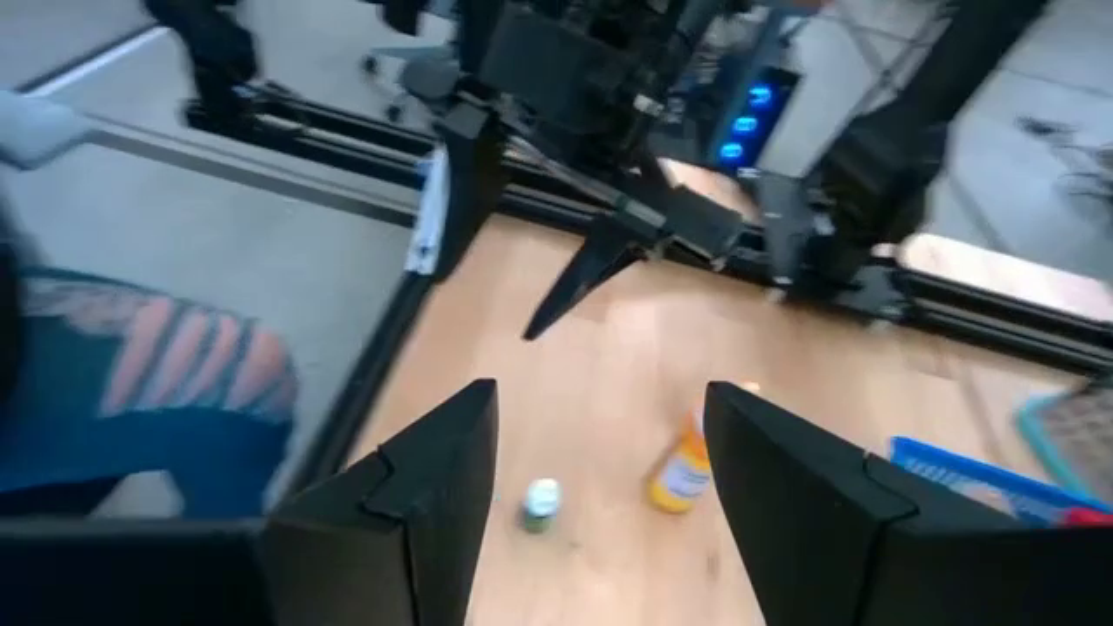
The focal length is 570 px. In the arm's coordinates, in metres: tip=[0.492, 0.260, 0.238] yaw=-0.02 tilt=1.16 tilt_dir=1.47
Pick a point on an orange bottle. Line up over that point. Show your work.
Orange bottle: at (682, 473)
Spot straight below the gripper: below the picture
Gap right in the picture ~ 0.103 m
Gap up in the picture ~ 0.107 m
Picture right, in the arm's axes = (cos(yaw), sin(yaw)) = (cos(-0.02), sin(-0.02)) = (1.000, -0.020)
Picture up, in the arm's axes = (-sin(yaw), cos(yaw)) = (0.020, 1.000)
Move = gap right * picture right + gap up * picture up = 0.103 * (1.000, -0.020) + 0.107 * (0.020, 1.000) = (0.105, 0.105) m
New position = tip + move = (0.492, 0.260) + (0.105, 0.105) = (0.597, 0.365) m
Length of the move = sqrt(0.105**2 + 0.105**2) = 0.148 m
Lined up to begin with (within 0.02 m)? 0.148 >= 0.02, so no
